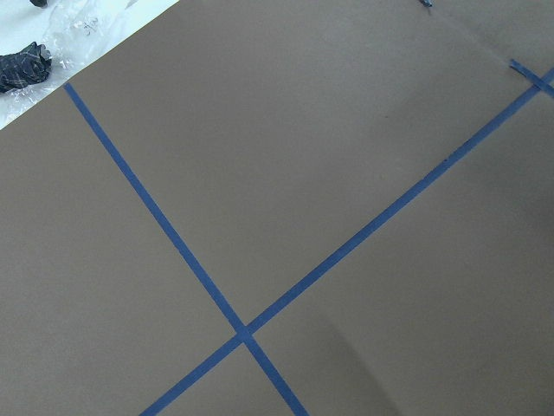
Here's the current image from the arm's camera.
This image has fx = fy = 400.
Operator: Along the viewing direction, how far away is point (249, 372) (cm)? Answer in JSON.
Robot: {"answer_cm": 37.1}
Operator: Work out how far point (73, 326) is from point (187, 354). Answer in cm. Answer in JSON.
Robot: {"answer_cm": 12.7}
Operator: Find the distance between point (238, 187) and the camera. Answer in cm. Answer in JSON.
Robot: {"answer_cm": 43.6}
